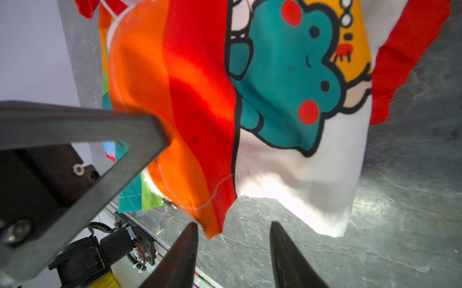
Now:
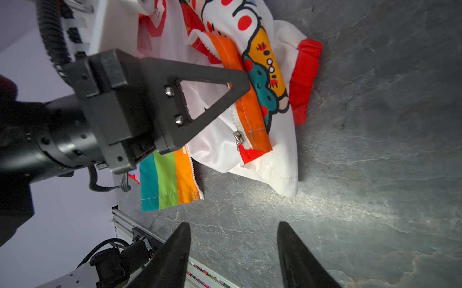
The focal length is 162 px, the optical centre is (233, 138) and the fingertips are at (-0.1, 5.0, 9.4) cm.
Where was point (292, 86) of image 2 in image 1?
[382, 56]
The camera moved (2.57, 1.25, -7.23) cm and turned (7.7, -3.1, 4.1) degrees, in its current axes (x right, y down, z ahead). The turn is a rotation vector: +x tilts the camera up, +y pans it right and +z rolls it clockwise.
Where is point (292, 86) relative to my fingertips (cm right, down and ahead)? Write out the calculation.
Match in image 1: (382, 56)
Lens distortion: small
With the camera's turn undone = (382, 56) rotated by (-7.7, 3.1, -4.1) degrees = (383, 68)
Disparity in x = 383 - 292 = 91 px
Pixels from centre = 383 - 233 = 150 px
Depth = (focal length * move right - pixels from centre * move ahead) / disparity = (162 * 2.57 - 150 * (-7.23)) / 91 = (416.34 - (-1084.5)) / 91 = 1500.84 / 91 = 16.5 cm
Right of the camera ≈ 6.0 cm
Down from the camera ≈ -5.0 cm
From the fingertips = (right, down, depth) - fingertips = (6.0, -5.0, 16.5) - (-0.1, 5.0, 9.4) = (6.1, -10.0, 7.1) cm
Between the fingers? no
